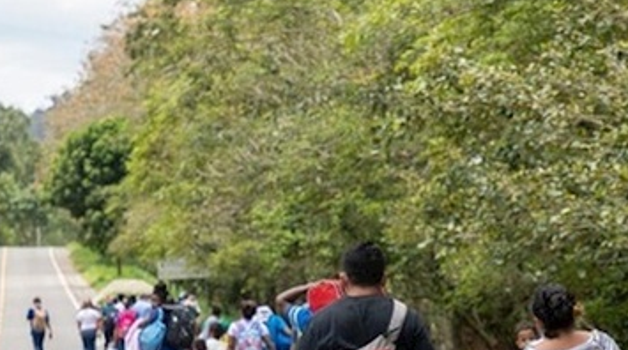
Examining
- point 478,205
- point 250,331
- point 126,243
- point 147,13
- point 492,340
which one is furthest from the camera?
point 126,243

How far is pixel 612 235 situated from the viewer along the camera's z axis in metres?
19.6

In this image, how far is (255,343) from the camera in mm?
27588

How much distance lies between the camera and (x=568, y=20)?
22.7 m

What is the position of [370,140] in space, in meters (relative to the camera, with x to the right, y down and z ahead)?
(0.88, -0.54, 34.15)

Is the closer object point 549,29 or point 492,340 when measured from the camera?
point 549,29

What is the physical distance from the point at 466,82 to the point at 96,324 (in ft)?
106

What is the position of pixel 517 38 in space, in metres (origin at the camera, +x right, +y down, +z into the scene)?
(2.40, -1.62, 25.83)

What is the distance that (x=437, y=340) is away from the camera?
41398 mm

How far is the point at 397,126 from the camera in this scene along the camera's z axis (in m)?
25.8

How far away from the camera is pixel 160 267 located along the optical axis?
61.2m

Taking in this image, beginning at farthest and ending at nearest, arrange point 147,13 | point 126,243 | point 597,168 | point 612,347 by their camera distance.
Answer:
point 126,243, point 147,13, point 597,168, point 612,347

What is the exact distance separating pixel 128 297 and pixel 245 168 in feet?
56.8

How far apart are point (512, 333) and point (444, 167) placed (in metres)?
9.21

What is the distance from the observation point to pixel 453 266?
2704 cm

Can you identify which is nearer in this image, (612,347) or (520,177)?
(612,347)

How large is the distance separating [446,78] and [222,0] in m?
26.8

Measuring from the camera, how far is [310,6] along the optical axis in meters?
44.6

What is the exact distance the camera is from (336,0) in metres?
43.9

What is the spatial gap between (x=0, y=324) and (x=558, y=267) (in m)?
56.2

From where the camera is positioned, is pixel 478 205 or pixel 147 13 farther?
pixel 147 13

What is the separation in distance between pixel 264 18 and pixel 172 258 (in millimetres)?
14422

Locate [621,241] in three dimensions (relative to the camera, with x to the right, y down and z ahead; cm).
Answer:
(271, 58, 1922)
